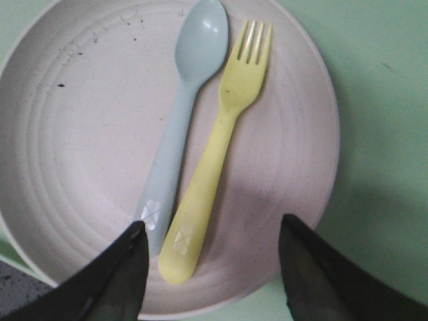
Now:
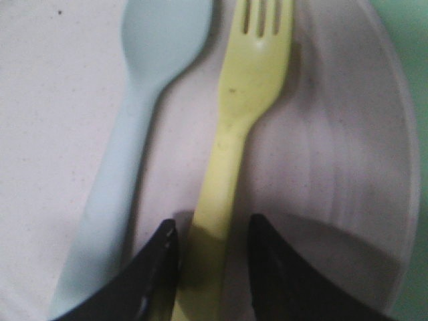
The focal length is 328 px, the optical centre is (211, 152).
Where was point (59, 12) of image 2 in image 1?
[134, 39]
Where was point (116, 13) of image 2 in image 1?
[171, 40]
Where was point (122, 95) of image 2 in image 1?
[173, 91]
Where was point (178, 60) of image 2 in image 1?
[210, 69]
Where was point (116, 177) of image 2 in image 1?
[168, 140]
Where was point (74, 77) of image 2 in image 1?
[142, 79]
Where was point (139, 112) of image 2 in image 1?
[184, 100]
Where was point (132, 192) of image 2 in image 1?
[178, 150]
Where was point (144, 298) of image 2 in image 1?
on the gripper
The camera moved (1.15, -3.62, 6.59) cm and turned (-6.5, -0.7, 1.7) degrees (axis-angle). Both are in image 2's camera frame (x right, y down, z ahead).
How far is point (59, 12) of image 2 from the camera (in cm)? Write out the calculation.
In image 1: (134, 39)
Lens distortion: small
Corrected for the turn = (134, 39) rotated by (6.5, 0.7, -1.7) degrees = (131, -2)
Shift in x = 131 - 59 = 72 px
Pixels from centre = 131 - 211 = -80 px
Depth = (focal length * move right - pixels from centre * move ahead) / shift = (328 * 1.15 - (-80) * 6.59) / 72 = (377.2 - (-527.2)) / 72 = 904.4 / 72 = 12.6 cm
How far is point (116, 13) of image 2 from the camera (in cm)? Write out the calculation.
In image 1: (171, 40)
Lens distortion: small
Corrected for the turn = (171, 40) rotated by (6.5, 0.7, -1.7) degrees = (169, -2)
Shift in x = 169 - 116 = 53 px
Pixels from centre = 169 - 211 = -42 px
Depth = (focal length * move right - pixels from centre * move ahead) / shift = (328 * 1.15 - (-42) * 6.59) / 53 = (377.2 - (-276.78)) / 53 = 653.98 / 53 = 12.3 cm
